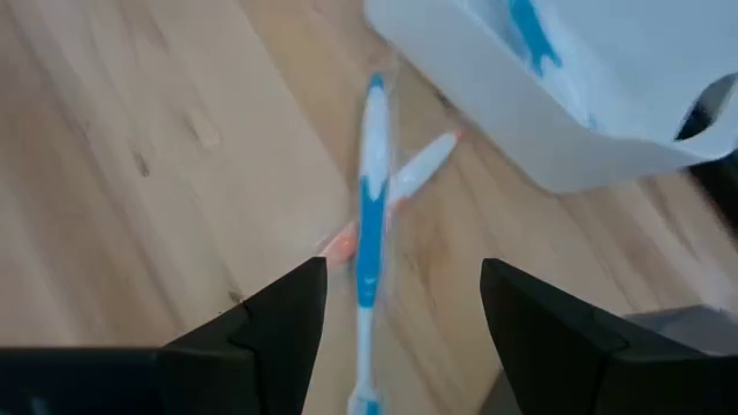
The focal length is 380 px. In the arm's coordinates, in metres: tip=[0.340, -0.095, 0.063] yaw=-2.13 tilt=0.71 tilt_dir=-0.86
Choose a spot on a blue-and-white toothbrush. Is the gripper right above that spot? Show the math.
Blue-and-white toothbrush: at (375, 122)
Going straight down, the gripper lands at: (354, 293)
Offset right in the image: about 0.008 m
Offset up in the image: about 0.084 m
Image right, in the arm's axes = (cos(yaw), sin(yaw)) = (cos(-2.13), sin(-2.13)) = (-0.531, -0.848)
Image up, in the arm's axes = (-sin(yaw), cos(yaw)) = (0.848, -0.531)
Move = offset right * image right + offset up * image up = 0.008 * (-0.531, -0.848) + 0.084 * (0.848, -0.531) = (0.067, -0.051) m
New position = tip + move = (0.340, -0.095) + (0.067, -0.051) = (0.407, -0.146) m
Length of the move = sqrt(0.067^2 + (-0.051)^2) = 0.084 m
Lined up (within 0.02 m)? 0.084 >= 0.02, so no
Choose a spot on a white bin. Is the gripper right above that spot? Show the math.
White bin: at (647, 50)
Going straight down, the gripper lands at: (354, 293)
Offset right in the image: about 0.190 m
Offset up in the image: about 0.159 m
Image right, in the arm's axes = (cos(yaw), sin(yaw)) = (cos(-2.13), sin(-2.13)) = (-0.531, -0.848)
Image up, in the arm's axes = (-sin(yaw), cos(yaw)) = (0.848, -0.531)
Move = offset right * image right + offset up * image up = 0.190 * (-0.531, -0.848) + 0.159 * (0.848, -0.531) = (0.034, -0.246) m
New position = tip + move = (0.340, -0.095) + (0.034, -0.246) = (0.374, -0.341) m
Length of the move = sqrt(0.034^2 + (-0.246)^2) = 0.248 m
Lined up (within 0.02 m)? 0.248 >= 0.02, so no
